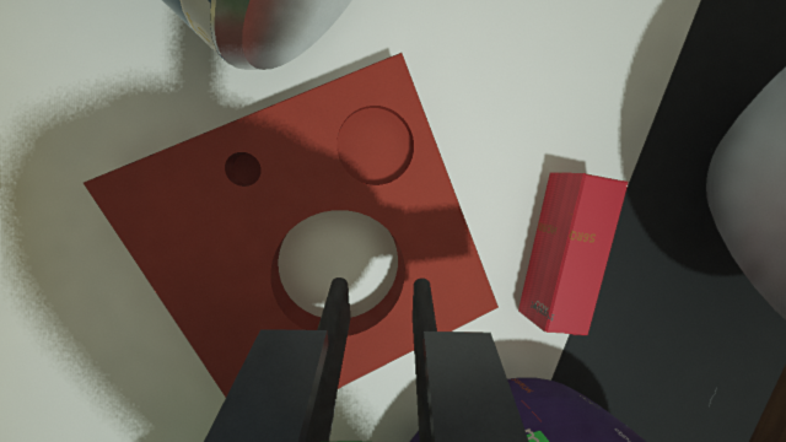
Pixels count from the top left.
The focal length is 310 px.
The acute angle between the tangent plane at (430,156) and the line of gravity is 90 deg.
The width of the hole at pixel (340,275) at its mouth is 5.0 cm.
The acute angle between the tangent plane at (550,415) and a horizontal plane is 86 deg.
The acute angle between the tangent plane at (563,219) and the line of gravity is 0 deg.
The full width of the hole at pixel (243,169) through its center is 1.2 cm.
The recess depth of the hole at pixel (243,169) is 0.9 cm.
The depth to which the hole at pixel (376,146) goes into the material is 0.5 cm.
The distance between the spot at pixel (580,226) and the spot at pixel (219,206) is 13.7 cm.
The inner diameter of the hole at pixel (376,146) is 2.8 cm.
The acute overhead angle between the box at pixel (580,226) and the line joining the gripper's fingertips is 81 deg.
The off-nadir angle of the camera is 14 deg.
